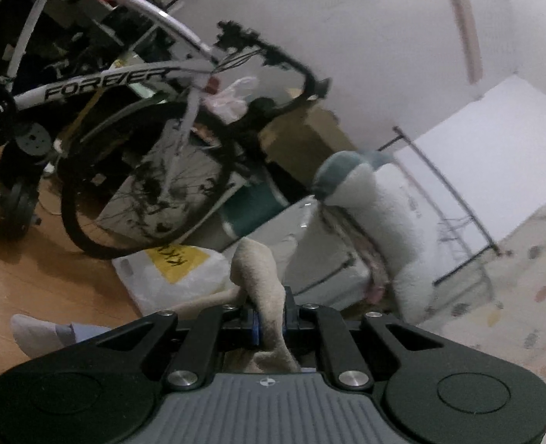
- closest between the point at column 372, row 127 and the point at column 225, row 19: The point at column 225, row 19
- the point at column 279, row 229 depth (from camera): 94.5 cm
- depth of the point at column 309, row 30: 111.9 cm
